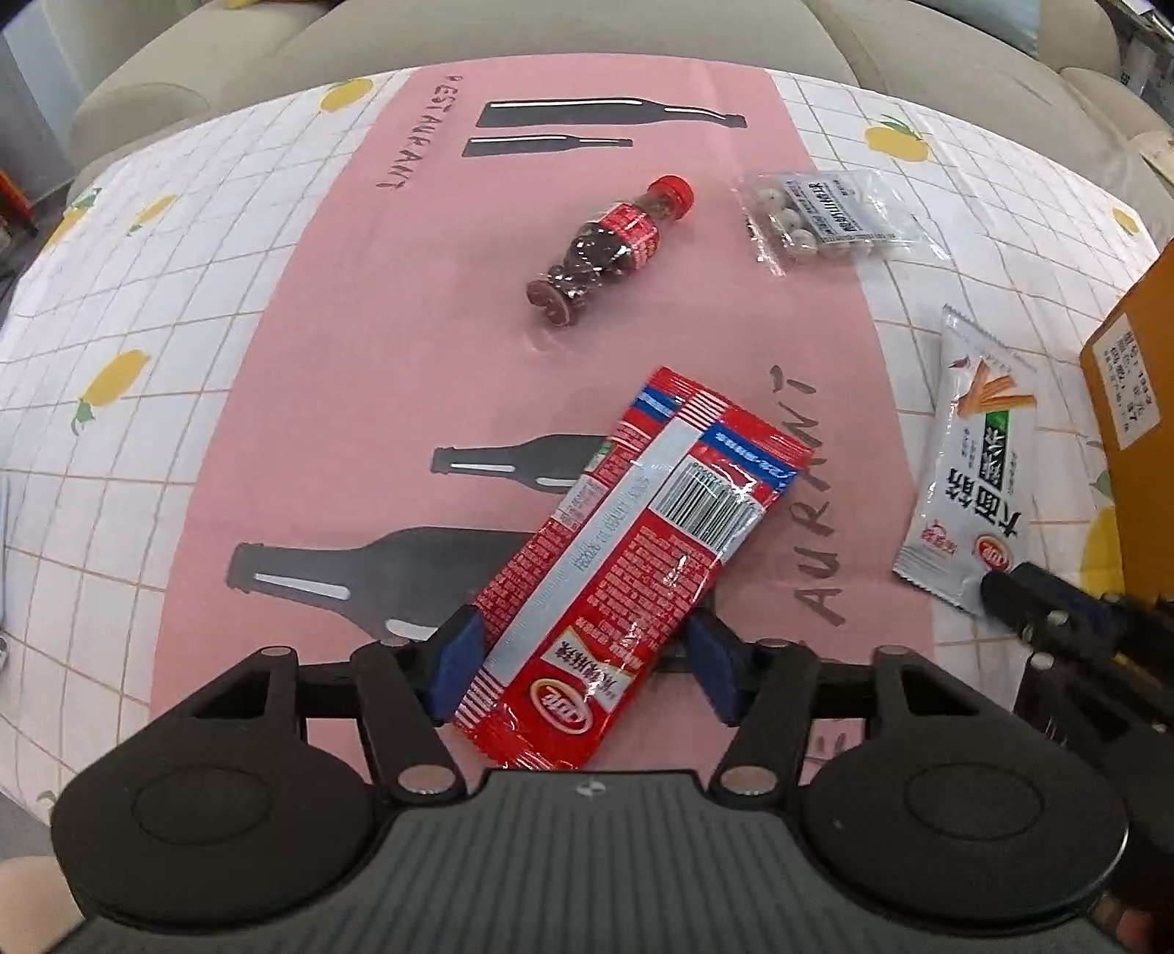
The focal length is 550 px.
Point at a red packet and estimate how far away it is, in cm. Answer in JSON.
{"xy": [580, 614], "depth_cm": 14.9}
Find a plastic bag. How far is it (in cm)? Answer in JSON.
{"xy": [972, 518], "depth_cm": 17.6}
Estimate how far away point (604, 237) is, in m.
0.20
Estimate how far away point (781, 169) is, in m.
0.27
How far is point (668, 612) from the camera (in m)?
0.15
